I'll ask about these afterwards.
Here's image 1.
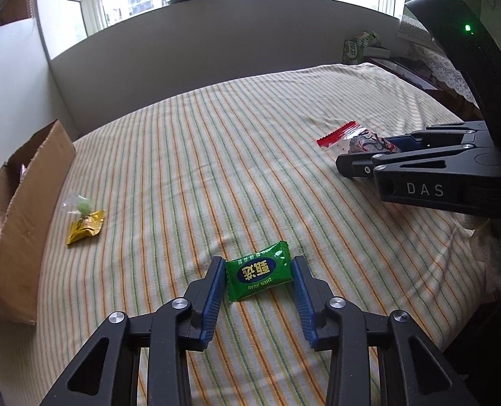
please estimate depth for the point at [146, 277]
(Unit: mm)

About 124 millimeters.

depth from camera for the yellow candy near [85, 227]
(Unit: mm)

About 144 millimeters.

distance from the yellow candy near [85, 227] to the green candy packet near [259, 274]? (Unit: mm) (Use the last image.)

About 150 millimeters.

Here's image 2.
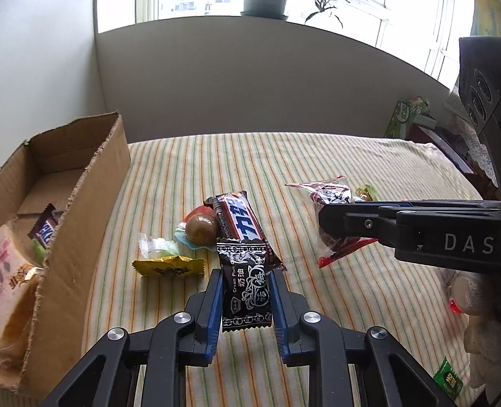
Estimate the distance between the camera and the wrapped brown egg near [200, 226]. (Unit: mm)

About 159 millimeters.

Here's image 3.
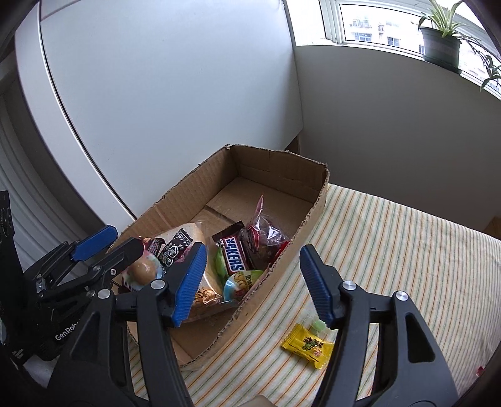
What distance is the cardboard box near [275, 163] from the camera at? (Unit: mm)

About 257 millimeters.

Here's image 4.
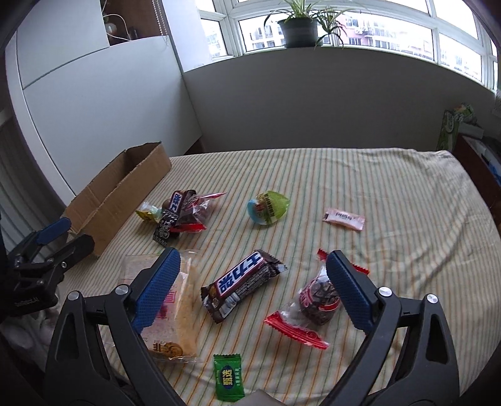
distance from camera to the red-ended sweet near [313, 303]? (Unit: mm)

About 123 millimeters.

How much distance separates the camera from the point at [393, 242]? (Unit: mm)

About 164 millimeters.

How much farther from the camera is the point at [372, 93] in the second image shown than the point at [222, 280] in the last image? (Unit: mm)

527 millimeters.

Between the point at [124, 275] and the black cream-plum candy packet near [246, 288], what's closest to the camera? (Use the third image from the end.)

The black cream-plum candy packet near [246, 288].

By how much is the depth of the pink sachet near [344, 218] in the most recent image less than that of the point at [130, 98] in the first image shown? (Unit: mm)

382 millimeters.

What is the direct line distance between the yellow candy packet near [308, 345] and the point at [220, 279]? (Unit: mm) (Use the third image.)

About 109 millimeters.

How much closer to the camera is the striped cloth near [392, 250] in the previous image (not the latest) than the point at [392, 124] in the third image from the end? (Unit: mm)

616 millimeters.

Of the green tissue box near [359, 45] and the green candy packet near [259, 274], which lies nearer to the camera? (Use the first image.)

The green candy packet.

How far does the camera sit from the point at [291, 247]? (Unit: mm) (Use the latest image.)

About 199 millimeters.

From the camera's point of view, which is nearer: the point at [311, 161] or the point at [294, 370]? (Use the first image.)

The point at [294, 370].

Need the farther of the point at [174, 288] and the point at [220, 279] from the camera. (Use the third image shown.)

The point at [220, 279].

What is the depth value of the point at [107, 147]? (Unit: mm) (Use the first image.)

About 227 millimeters.

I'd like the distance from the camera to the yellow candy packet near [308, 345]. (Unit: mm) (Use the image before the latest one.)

About 128 millimeters.

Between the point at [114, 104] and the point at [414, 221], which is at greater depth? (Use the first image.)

The point at [114, 104].

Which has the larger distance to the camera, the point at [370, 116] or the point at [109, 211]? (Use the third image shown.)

The point at [370, 116].

